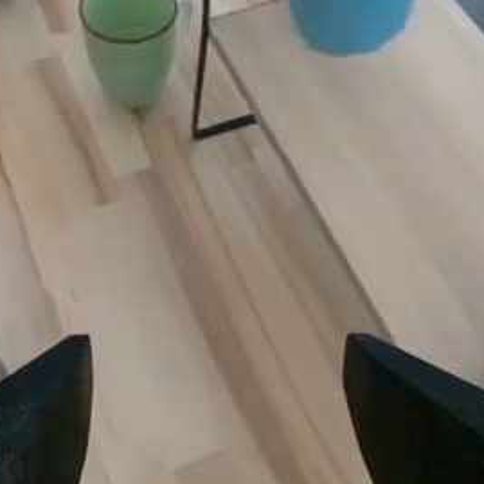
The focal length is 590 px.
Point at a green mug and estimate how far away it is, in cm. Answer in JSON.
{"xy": [132, 9], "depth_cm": 55.2}
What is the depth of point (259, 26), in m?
0.452
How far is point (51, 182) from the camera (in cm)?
56.3
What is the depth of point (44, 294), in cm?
51.0
